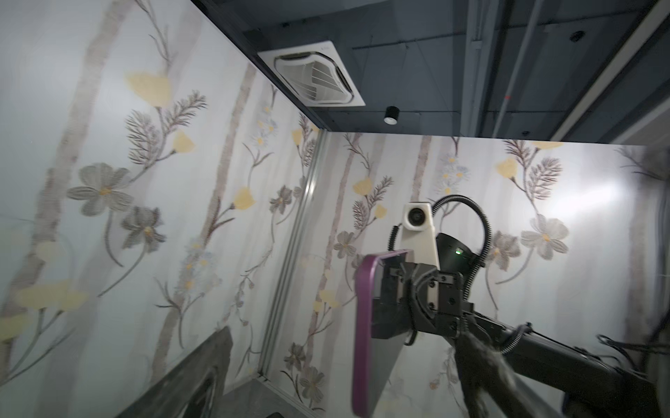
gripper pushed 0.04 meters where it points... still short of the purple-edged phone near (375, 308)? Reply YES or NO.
NO
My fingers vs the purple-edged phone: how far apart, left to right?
right: 0.019 meters
